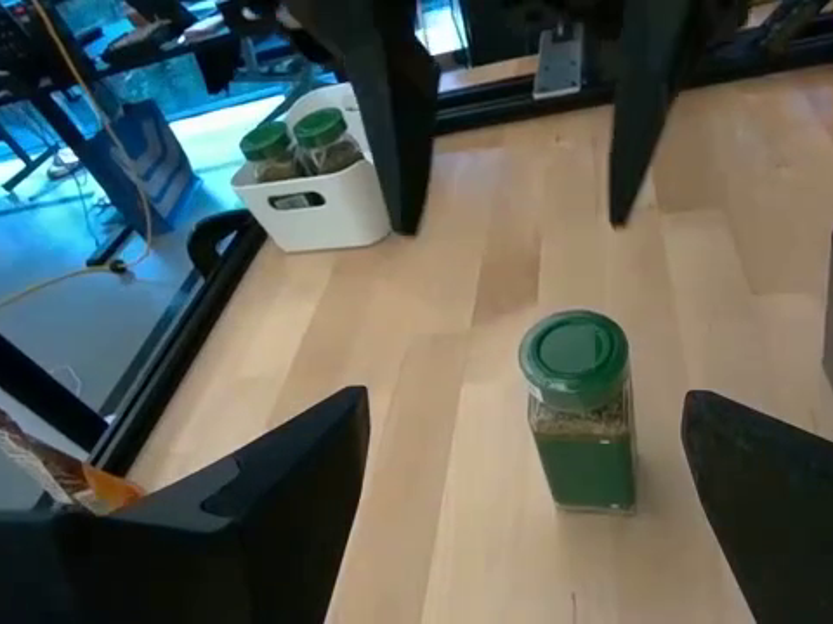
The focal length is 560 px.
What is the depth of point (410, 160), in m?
0.169
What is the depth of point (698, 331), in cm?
35.3
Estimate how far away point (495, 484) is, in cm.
31.7
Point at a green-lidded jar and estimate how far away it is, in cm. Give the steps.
Location: (573, 352)
Edges: (529, 416), (632, 409)
Size in the image = sqrt((632 - 529)**2 + (416 - 409)**2) = 103 px
Actual size ~ 4.3 cm
Depth = focal length * actual size / size in the image = 560 * 4.3 / 103 = 23.4 cm
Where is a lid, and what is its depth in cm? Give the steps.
Location: (320, 129)
Edges: (296, 138), (342, 119)
Size in the image = sqrt((342 - 296)**2 + (138 - 119)**2) = 50 px
Actual size ~ 4.3 cm
Depth = focal length * actual size / size in the image = 560 * 4.3 / 50 = 48.2 cm
